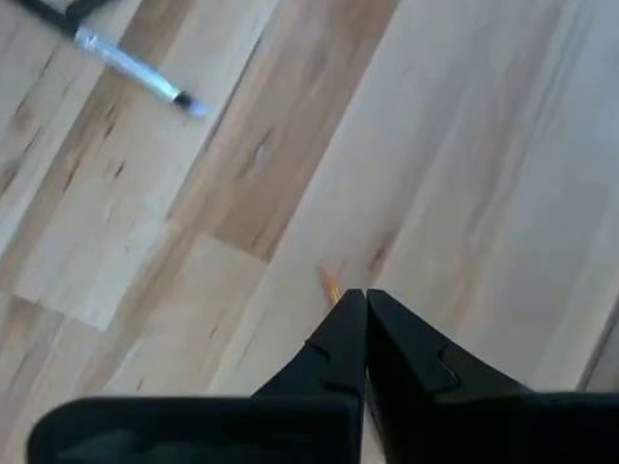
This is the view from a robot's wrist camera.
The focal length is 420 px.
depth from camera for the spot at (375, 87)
around 0.175 meters
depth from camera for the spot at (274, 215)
around 0.169 meters
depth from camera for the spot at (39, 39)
around 0.155 meters
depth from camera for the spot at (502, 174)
around 0.185 meters
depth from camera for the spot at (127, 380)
around 0.161 meters
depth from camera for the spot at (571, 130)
around 0.191 meters
